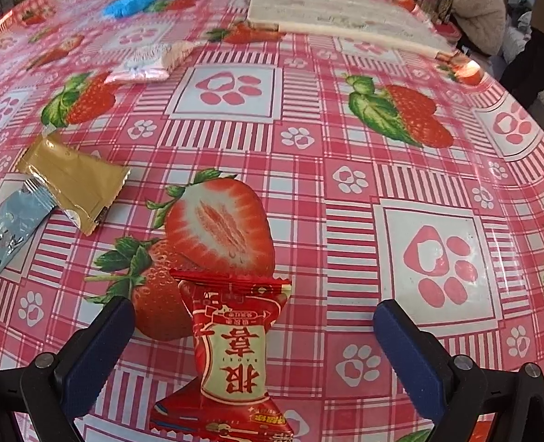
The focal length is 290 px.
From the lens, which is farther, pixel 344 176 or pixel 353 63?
pixel 353 63

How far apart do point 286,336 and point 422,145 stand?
148mm

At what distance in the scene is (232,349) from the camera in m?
0.078

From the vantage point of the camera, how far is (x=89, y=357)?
6.4 centimetres

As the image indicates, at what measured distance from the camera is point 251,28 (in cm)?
24.8

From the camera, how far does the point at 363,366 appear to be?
0.333 ft

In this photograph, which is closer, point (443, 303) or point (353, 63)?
point (443, 303)

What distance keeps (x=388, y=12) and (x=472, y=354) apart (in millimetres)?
419

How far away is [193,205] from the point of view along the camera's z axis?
13.5cm

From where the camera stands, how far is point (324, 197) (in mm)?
142

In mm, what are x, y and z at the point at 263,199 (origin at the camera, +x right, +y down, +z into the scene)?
(-4, -10, 139)

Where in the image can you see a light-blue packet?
(3,236)

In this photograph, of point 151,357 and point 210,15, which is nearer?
point 151,357

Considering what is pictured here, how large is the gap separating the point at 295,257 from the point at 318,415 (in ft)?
0.225

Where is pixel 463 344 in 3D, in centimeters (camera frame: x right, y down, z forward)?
(9.3, 5.8, 10.5)

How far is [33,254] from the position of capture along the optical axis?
11.3 centimetres

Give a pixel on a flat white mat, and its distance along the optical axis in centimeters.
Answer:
[320, 9], 27.2 centimeters

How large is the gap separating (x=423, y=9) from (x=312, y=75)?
1335 mm

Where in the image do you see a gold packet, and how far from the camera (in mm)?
(75,180), 123 mm

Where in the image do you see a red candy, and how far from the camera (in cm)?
[234, 361], 7.5 cm

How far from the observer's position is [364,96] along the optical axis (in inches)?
7.45
